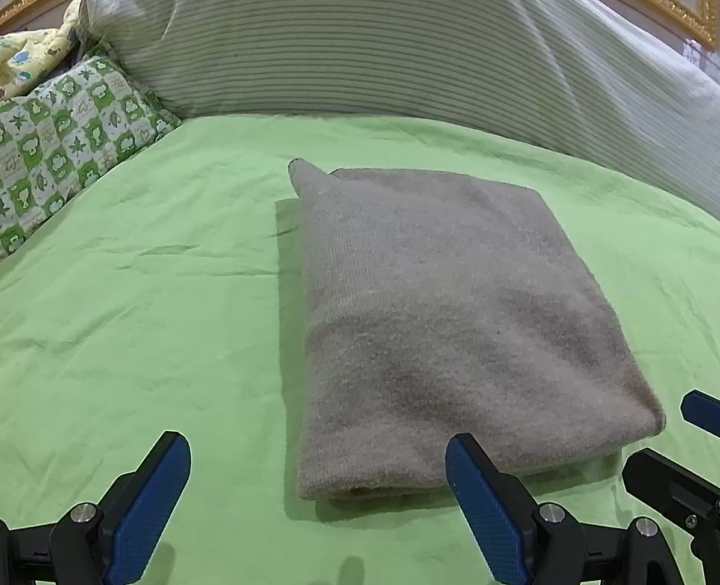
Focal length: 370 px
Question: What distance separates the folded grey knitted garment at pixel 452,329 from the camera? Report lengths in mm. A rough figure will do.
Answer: About 184 mm

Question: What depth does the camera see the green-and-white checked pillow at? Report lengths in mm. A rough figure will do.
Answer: About 327 mm

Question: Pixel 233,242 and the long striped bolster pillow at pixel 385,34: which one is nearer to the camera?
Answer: Pixel 233,242

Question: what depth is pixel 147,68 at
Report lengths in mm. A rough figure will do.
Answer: About 427 mm

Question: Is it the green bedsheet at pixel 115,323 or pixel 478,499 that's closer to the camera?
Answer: Pixel 478,499

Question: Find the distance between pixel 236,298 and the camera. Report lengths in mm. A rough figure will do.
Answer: About 267 mm

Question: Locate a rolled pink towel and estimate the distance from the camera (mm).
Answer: No rolled pink towel visible

